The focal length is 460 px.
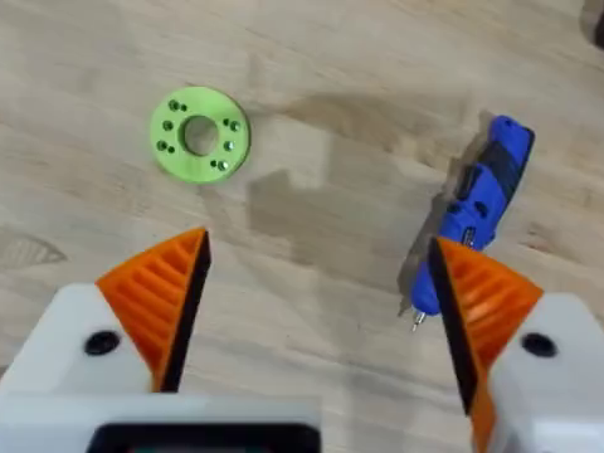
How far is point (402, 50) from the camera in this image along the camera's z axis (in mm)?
441

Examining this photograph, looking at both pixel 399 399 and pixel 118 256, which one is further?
pixel 399 399

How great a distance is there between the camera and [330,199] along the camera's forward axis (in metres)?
0.462

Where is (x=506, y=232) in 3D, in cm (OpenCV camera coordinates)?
(21.4, 0.6, 47.8)

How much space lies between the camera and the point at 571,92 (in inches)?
17.98

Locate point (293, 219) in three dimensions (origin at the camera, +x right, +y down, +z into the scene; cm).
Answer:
(-0.8, -0.7, 46.4)

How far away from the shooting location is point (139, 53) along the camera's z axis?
0.430m

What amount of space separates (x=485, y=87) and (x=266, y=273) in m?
0.288

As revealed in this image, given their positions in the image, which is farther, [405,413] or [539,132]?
[405,413]

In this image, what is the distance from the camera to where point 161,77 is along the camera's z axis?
0.434 m

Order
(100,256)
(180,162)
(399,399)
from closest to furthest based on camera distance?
(180,162) → (100,256) → (399,399)

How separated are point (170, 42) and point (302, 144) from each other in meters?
0.155

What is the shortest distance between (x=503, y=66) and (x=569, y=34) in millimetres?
72

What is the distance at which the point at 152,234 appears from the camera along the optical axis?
1.507 feet

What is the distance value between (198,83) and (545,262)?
1.316 ft

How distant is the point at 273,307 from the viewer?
479 mm

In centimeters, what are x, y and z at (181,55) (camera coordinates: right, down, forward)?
(-11.3, -16.0, 43.2)

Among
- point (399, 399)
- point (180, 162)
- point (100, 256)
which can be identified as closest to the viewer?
point (180, 162)

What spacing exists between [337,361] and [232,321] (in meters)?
0.121

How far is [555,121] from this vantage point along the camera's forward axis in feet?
1.512

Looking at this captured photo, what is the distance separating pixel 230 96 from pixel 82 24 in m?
0.147

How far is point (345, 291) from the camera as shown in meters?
0.480
